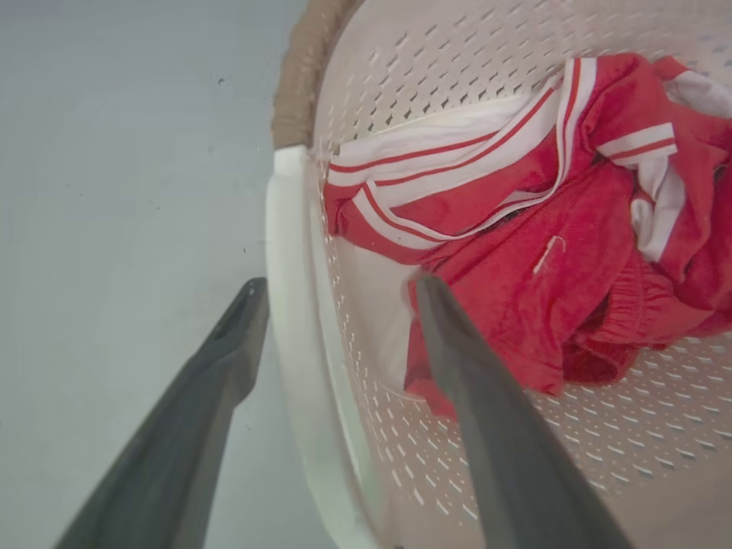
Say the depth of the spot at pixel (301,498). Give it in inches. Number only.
10.8
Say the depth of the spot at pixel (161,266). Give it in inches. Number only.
9.8
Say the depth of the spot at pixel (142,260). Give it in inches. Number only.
9.7
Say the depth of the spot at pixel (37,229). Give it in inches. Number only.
9.3
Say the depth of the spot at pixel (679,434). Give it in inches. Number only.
8.1
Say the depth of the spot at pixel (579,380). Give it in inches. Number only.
9.8
